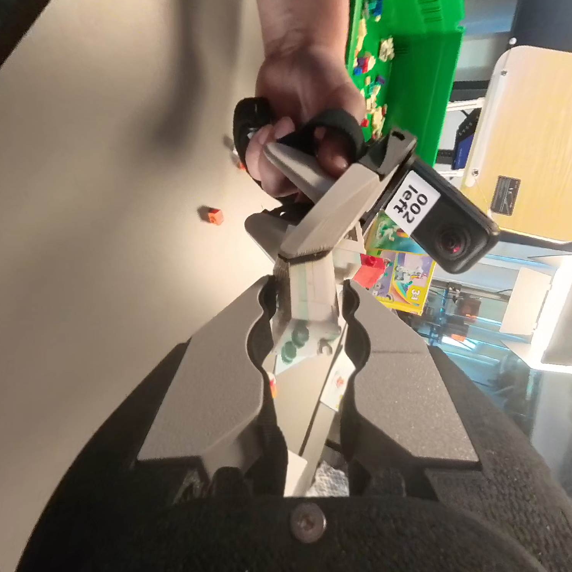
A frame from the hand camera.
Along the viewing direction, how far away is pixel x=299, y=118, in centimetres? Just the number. 21.6
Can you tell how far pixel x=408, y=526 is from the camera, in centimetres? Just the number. 4.5
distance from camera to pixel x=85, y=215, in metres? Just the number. 0.182
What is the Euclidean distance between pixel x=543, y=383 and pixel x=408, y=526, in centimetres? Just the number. 559.2
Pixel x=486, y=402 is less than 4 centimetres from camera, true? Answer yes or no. no
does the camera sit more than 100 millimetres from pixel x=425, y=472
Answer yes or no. no
